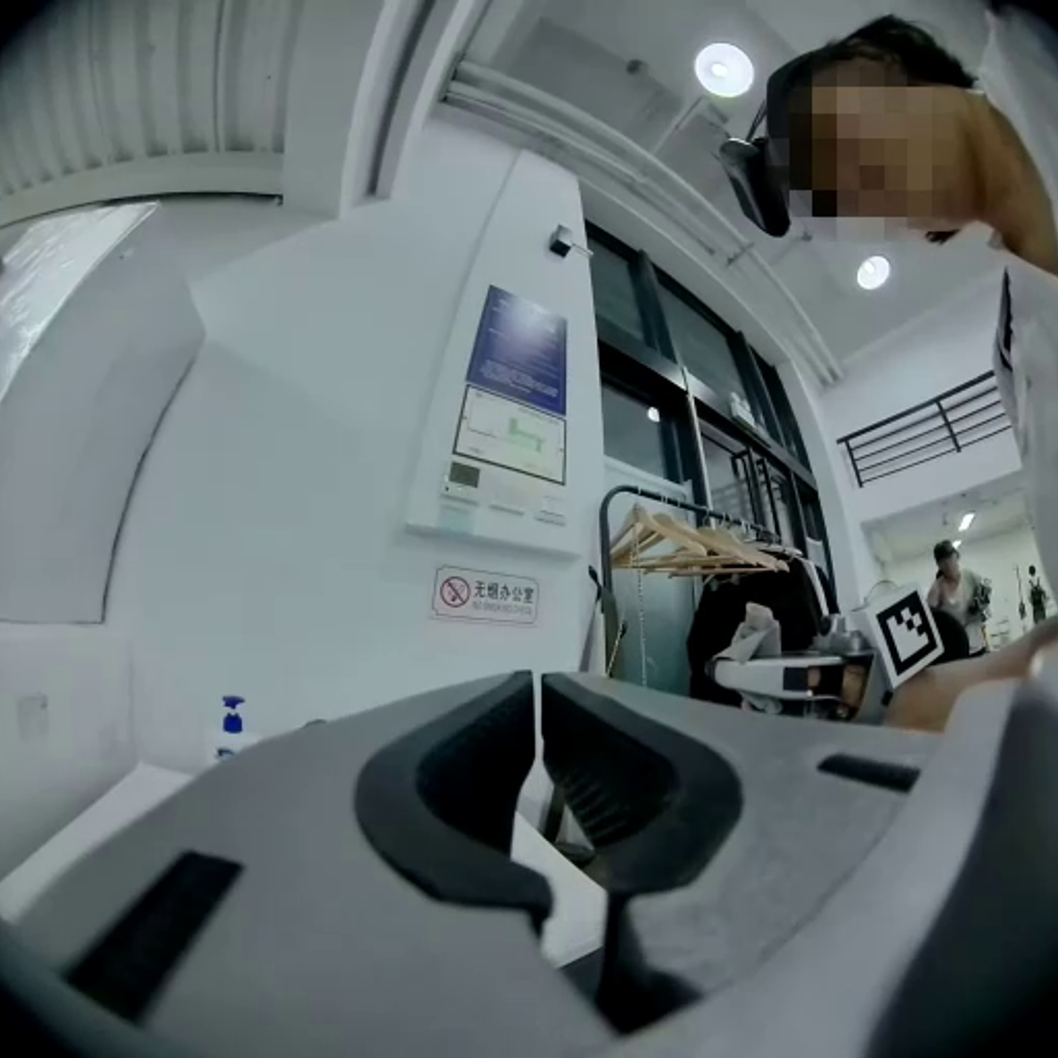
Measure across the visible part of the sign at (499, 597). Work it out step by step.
Actual span ≈ 24.4 cm
Endpoints: (435, 591), (538, 601)
Apparent span = √((538 − 435)² + (601 − 591)²) = 103 px
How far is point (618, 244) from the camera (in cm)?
274.6
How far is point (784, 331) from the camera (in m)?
3.709
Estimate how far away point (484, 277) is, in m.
0.928
